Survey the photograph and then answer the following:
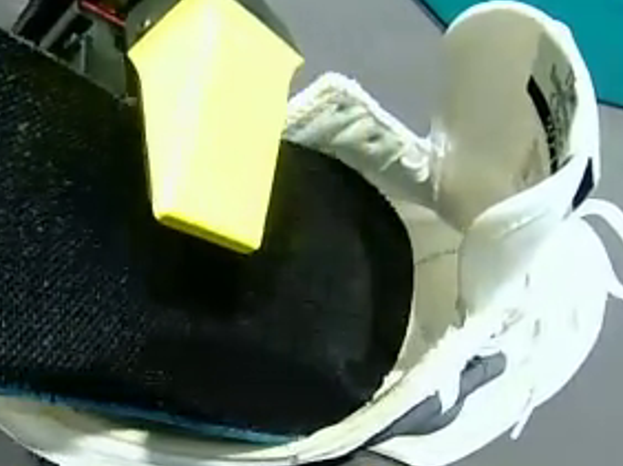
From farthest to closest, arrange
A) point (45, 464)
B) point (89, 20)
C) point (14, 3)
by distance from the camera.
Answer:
point (14, 3) > point (45, 464) > point (89, 20)

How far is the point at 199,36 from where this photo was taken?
0.230 ft

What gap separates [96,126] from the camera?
72 millimetres

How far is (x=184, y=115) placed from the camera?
0.067 metres

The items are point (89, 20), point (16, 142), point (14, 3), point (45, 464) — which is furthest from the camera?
point (14, 3)

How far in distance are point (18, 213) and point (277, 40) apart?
0.054 m

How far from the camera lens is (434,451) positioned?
0.183m

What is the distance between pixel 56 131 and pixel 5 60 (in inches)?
0.59

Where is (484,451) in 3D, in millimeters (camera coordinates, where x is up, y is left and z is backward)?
(-101, -92, -204)

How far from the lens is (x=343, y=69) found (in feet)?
1.150

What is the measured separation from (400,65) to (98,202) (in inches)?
13.87

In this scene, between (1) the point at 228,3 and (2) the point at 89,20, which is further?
(2) the point at 89,20

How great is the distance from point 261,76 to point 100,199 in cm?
3.4

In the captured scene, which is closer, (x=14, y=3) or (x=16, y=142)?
(x=16, y=142)

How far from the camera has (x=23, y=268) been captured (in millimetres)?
57

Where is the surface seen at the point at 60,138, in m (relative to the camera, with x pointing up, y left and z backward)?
(0.017, 0.039, -0.066)

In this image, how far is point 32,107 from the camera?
6.2 cm

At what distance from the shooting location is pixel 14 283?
0.055 m

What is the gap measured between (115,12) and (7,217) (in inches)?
2.84

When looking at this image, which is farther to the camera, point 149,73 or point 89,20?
point 89,20

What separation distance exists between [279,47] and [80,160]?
40mm

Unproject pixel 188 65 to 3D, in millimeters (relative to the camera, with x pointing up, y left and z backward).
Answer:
(27, 18, -69)

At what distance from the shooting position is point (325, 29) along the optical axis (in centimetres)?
38.5
